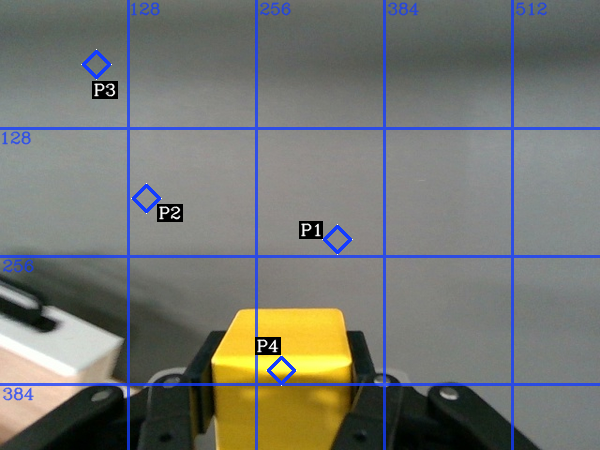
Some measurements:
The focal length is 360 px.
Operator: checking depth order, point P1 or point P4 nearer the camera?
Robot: point P4
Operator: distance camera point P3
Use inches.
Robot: roughly 20.0in
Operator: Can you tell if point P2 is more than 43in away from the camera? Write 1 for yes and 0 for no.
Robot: 0
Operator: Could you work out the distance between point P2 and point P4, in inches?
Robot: roughly 18.7in
